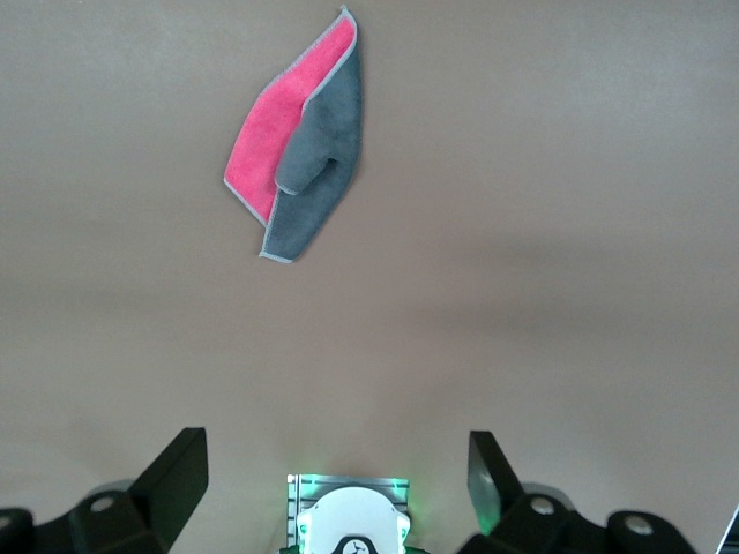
Q1. nearer the camera? the surface at x=407, y=412 or the surface at x=68, y=144
A1. The closer one is the surface at x=68, y=144.

Q2. What's the range from the camera to the surface at x=200, y=102?
A2. About 0.532 metres from the camera.

Q3. Locate the towel and estimate the distance from the camera (m).
A3. x=328, y=129, 0.525 metres

